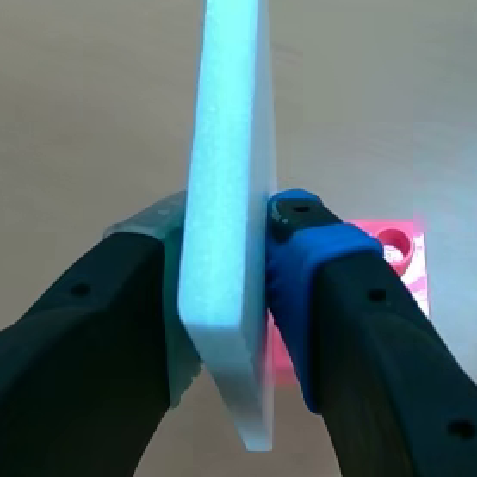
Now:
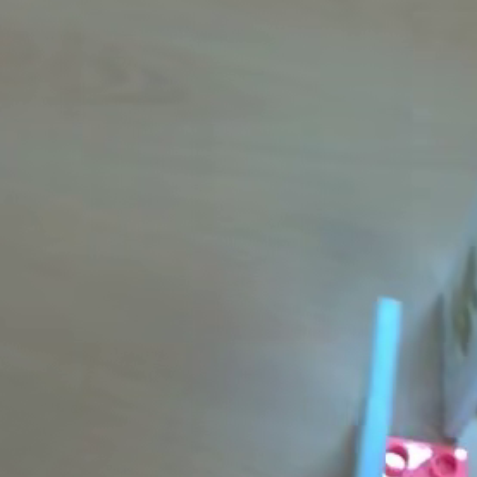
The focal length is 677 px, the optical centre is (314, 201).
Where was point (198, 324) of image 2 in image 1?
[291, 135]
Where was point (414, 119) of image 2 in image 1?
out of view
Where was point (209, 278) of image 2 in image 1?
[303, 81]
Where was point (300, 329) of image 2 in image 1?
[417, 148]
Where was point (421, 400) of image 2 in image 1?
out of view
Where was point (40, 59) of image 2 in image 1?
out of view
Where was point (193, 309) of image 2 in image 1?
[284, 116]
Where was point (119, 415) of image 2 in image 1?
hidden
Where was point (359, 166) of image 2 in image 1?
out of view
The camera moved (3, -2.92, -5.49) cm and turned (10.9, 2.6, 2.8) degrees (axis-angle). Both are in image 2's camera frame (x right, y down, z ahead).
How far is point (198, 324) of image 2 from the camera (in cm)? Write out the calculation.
In image 1: (291, 135)
Lens distortion: small
With the camera's turn undone = (291, 135) rotated by (-10.9, -2.6, -2.8) degrees = (260, 266)
Shift in x = 260 − 198 = 62 px
Pixels from centre = 260 − 314 = -54 px
Depth = (focal length × move right − pixels from centre × move ahead) / shift = (677 × 3 − (-54) × (-5.49)) / 62 = (2031 − 296.46) / 62 = 1734.54 / 62 = 28.0 cm
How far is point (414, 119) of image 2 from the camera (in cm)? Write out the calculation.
In image 1: out of view, so can't triangulate
Depth ≈ 35.4 cm
